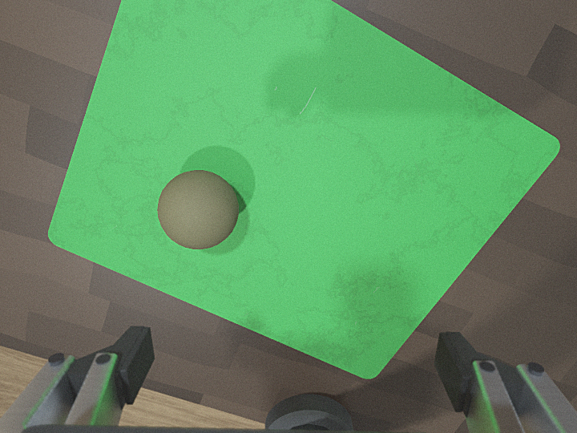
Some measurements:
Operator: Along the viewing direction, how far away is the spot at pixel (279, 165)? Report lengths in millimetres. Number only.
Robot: 298
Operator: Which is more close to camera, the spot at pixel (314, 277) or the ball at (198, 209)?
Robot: ball at (198, 209)
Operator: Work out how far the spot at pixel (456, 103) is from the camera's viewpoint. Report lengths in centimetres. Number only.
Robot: 27.9
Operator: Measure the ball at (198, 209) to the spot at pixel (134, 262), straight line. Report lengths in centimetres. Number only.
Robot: 11.5
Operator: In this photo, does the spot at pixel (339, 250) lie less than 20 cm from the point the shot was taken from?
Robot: No
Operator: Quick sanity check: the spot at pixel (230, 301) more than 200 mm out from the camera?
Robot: Yes
